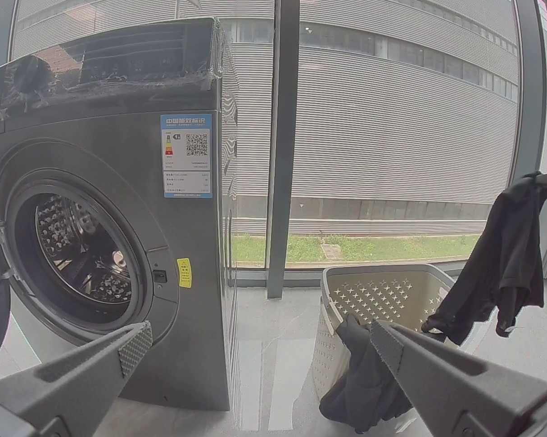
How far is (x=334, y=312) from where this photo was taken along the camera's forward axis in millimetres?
465

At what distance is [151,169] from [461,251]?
5.475 ft

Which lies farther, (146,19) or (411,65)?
(411,65)

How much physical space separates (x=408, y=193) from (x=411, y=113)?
14.66 inches

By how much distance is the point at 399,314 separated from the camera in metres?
0.693

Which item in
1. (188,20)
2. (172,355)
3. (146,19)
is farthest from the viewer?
(146,19)

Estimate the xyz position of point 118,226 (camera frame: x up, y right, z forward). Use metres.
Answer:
(-0.015, -0.239, 0.317)

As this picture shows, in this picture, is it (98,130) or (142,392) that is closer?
(98,130)

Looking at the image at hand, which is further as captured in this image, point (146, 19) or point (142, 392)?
point (146, 19)

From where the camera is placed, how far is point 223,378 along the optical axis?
45.3 cm

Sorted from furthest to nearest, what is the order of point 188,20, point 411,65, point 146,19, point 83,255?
point 411,65
point 146,19
point 83,255
point 188,20

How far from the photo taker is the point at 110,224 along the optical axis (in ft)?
1.021

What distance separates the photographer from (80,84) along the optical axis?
0.724 ft

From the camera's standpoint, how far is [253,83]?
809 millimetres

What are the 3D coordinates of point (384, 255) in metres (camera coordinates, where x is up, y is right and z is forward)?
(-0.197, 0.583, 1.172)

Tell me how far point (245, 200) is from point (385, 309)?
66.5 cm

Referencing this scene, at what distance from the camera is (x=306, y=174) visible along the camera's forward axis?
97.7cm

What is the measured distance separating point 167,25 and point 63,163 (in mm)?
253

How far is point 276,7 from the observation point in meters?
0.663

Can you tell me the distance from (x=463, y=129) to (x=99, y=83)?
4.676ft

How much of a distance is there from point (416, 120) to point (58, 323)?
1437 mm

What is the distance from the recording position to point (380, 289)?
66.1cm

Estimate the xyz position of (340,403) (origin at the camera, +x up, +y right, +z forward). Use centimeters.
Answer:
(-39.1, 14.6, 41.4)
